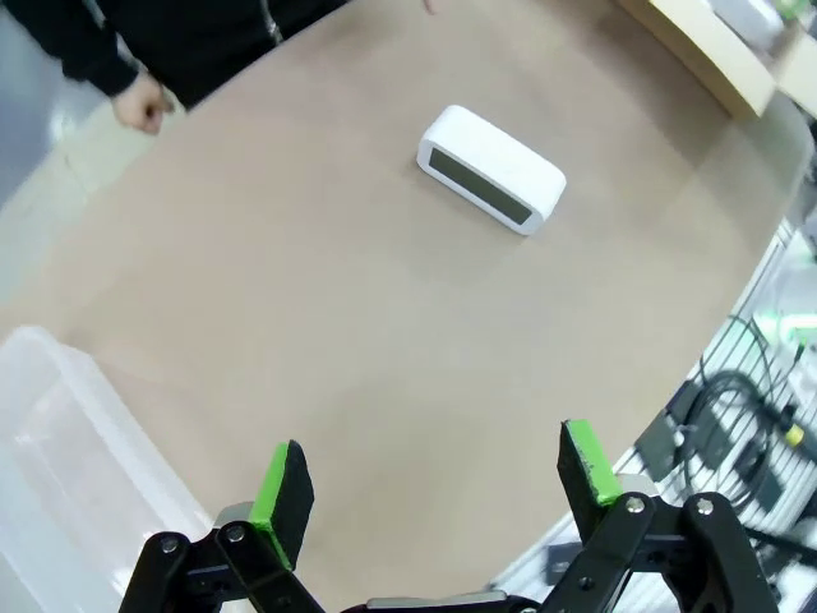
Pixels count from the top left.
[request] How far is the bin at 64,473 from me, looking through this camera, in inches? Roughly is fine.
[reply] I'd say 15in.
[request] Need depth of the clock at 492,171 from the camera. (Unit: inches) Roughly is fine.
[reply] Approximately 15in.
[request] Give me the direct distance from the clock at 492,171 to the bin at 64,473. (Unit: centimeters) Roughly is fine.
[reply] It comes to 55cm.
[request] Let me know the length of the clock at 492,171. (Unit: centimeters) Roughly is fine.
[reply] Approximately 13cm.
